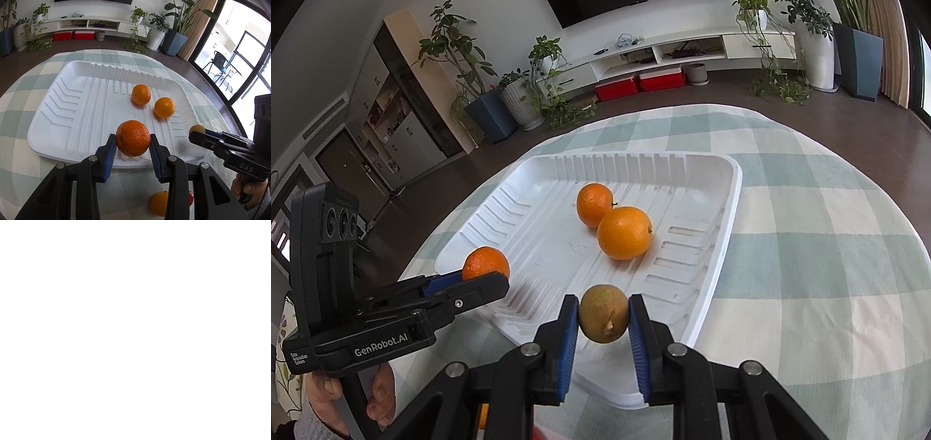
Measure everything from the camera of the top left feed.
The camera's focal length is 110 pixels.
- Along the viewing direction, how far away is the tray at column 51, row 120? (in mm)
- 131 millimetres
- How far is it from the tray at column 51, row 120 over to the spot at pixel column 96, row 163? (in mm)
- 114 millimetres
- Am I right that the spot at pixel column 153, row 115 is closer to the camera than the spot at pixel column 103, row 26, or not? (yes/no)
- yes
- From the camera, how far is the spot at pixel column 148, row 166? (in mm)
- 117 millimetres
